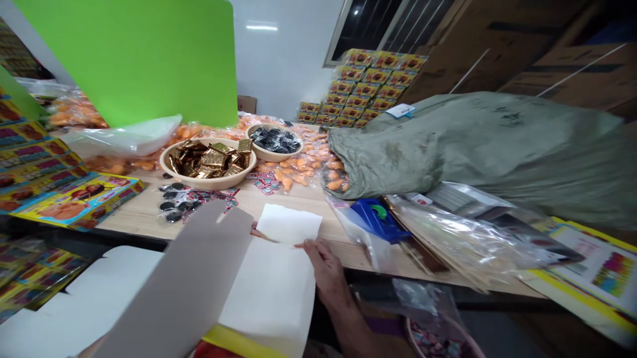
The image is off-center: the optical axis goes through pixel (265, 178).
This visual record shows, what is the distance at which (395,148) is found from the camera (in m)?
0.571

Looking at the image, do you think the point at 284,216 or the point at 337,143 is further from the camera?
the point at 337,143

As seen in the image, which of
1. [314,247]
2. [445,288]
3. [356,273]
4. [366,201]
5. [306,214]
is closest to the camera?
[314,247]

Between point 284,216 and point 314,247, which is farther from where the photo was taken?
point 284,216

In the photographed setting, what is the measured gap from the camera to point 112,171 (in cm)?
51.1

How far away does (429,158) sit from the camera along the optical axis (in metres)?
0.456

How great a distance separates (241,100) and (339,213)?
1956 millimetres

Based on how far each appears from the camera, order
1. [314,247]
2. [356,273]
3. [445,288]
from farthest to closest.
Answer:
[356,273] > [445,288] > [314,247]

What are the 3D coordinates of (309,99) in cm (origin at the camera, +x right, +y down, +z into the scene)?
(49.6, -117.1, 173.8)

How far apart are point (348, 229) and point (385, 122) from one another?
0.774m

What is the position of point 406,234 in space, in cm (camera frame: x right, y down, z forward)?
(34.5, 17.9, 38.0)

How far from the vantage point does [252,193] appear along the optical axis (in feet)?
1.724

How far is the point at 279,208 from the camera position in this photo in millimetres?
338

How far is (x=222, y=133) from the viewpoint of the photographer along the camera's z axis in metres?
0.685

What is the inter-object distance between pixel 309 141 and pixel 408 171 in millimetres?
538

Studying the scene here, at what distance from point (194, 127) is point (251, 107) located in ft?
4.868

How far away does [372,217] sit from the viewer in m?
0.425

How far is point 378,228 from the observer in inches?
16.08

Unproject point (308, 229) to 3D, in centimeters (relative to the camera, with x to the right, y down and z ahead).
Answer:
(9.0, 14.1, 32.4)

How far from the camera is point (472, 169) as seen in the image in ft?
1.435

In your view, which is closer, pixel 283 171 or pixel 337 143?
pixel 283 171

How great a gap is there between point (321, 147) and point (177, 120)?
0.690 m

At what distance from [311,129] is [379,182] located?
75.3cm
